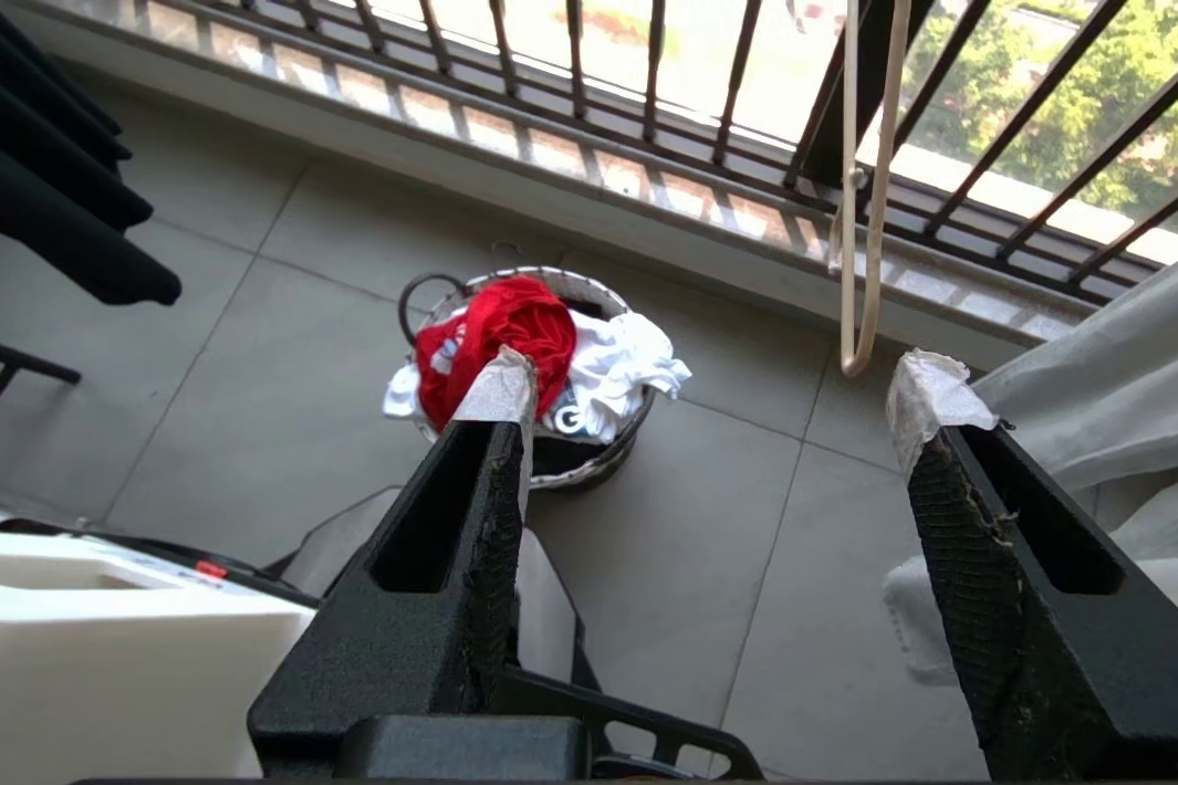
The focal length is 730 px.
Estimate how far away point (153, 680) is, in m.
0.33
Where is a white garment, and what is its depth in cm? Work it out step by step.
Location: (623, 360)
Edges: (569, 374), (681, 382)
Apparent size = sqrt((681 - 569)^2 + (382 - 374)^2) = 112 px
Physical size: about 16.9 cm
Depth = focal length * physical size / apparent size = 730 * 16.9 / 112 = 110.2 cm
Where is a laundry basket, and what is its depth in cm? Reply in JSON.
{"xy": [589, 296], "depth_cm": 116.5}
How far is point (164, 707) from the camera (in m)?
0.33
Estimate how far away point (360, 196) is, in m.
1.50
